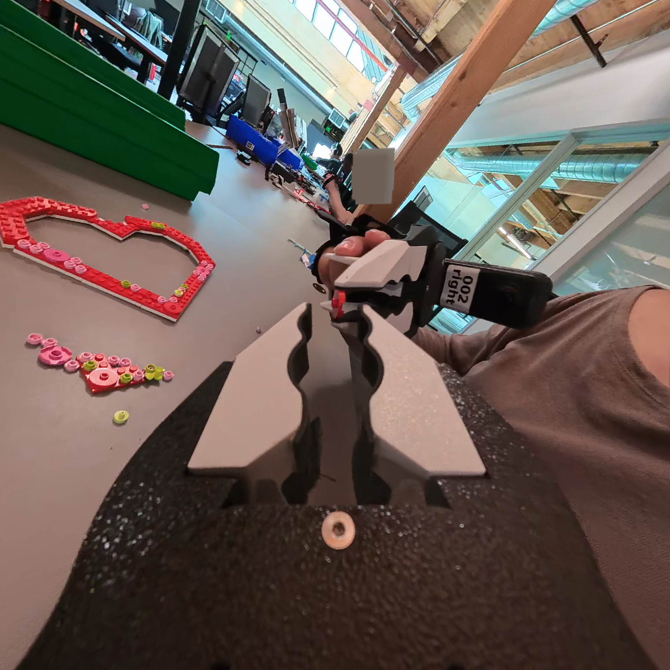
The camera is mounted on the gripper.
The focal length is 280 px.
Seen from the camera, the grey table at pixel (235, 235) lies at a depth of 53.6 centimeters.
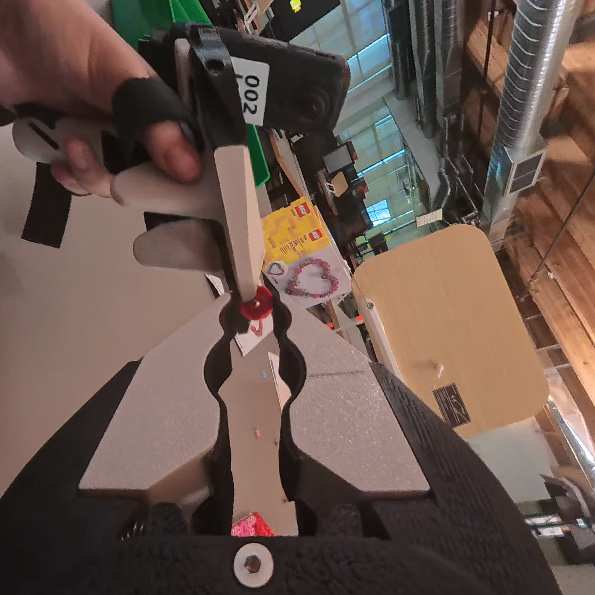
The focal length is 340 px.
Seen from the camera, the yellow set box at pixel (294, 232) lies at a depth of 62.1 centimeters.
